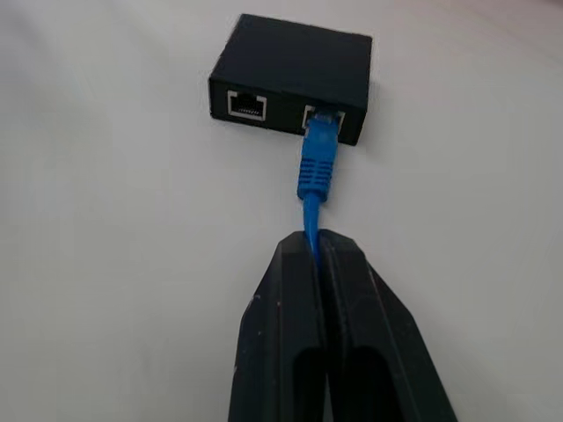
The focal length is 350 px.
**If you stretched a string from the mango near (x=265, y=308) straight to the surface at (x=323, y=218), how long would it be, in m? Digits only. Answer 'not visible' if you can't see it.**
not visible

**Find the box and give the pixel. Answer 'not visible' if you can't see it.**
(x=295, y=74)

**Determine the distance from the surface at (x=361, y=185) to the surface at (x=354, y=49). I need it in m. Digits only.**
0.053

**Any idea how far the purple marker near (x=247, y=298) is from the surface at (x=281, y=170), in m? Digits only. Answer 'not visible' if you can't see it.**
not visible

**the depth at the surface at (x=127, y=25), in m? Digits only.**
0.170

